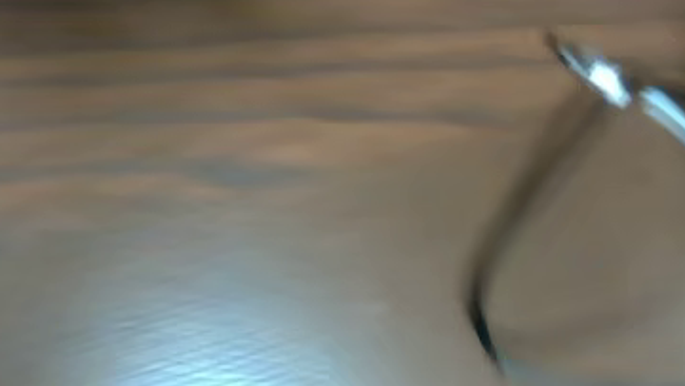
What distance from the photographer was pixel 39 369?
0.19 meters

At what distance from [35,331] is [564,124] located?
20.3cm

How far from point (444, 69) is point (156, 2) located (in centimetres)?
9.9

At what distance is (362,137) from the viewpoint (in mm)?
219

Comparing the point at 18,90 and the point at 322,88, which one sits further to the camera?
the point at 322,88

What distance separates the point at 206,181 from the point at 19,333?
0.07m

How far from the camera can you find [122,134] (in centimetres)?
19.6

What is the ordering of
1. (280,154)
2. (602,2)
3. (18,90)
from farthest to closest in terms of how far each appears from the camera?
(602,2) > (280,154) > (18,90)

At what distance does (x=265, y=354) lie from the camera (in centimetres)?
21.5

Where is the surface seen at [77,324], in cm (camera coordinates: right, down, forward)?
(-8.4, 4.2, 19.6)

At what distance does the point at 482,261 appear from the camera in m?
0.24

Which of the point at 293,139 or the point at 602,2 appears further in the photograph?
the point at 602,2

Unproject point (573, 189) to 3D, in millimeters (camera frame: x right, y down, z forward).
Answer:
(94, -1, 248)

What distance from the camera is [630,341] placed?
0.27 meters

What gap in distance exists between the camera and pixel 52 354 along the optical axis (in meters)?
0.20

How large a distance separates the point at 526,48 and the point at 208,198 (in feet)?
0.43

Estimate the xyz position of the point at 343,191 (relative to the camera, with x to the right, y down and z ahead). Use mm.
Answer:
(1, 0, 219)

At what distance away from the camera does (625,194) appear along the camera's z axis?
10.07 inches

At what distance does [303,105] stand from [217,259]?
59mm

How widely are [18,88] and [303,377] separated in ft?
0.43

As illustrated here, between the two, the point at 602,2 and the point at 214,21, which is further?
the point at 602,2

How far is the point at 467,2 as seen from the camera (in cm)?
22.7

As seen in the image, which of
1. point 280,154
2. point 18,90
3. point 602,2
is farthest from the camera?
point 602,2
